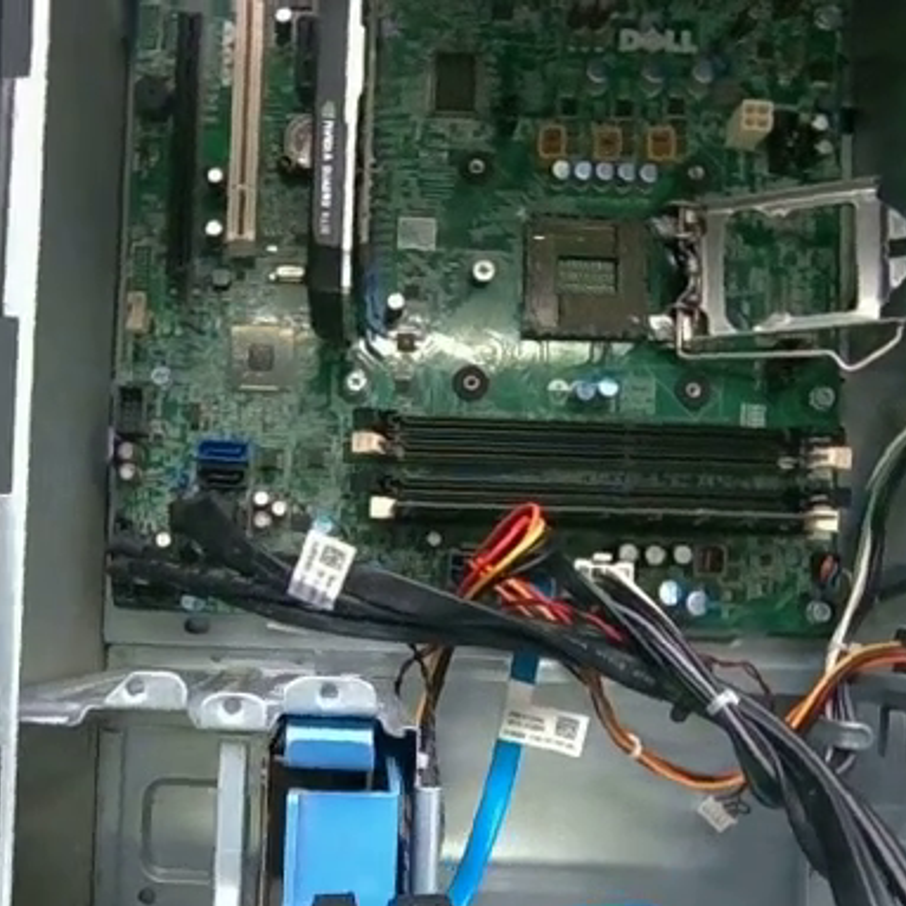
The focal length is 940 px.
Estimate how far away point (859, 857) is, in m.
0.220
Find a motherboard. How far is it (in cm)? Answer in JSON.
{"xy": [471, 259], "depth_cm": 32.0}
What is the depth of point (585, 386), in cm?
30.9
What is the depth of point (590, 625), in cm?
26.3
